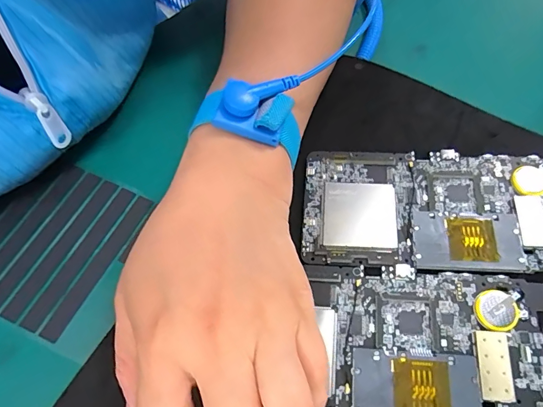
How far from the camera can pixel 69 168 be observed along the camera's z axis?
0.25m

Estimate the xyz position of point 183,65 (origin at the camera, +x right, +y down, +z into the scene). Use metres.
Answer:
(-0.062, -0.099, 0.281)

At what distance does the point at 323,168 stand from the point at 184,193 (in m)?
0.09

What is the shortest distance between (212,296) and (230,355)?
0.076ft

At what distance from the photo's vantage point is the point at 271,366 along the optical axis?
14.4cm

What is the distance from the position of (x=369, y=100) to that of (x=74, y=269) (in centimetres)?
20.6

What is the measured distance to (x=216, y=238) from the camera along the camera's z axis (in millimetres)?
164

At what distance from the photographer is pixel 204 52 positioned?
0.933ft

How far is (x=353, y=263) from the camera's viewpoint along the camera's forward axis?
205mm

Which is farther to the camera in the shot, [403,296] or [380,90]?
[380,90]

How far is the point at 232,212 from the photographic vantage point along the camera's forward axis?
0.562 ft

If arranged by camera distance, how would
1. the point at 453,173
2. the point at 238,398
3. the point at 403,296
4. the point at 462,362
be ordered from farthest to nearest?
the point at 453,173 > the point at 403,296 > the point at 462,362 > the point at 238,398

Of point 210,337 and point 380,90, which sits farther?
point 380,90

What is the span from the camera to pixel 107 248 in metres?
0.23

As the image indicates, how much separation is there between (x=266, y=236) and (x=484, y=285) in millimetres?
116

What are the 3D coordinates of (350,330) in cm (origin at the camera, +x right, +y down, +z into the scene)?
(4.0, 6.4, 18.8)

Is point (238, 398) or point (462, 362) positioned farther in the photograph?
point (462, 362)

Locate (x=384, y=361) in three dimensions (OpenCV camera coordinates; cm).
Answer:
(5.4, 7.5, 17.7)

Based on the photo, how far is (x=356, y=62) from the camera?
264 mm

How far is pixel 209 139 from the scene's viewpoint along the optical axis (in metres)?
0.18

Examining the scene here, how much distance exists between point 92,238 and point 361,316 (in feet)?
0.53

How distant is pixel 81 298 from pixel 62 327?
0.02 m

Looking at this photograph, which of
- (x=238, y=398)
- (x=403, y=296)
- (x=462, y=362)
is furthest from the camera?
(x=403, y=296)
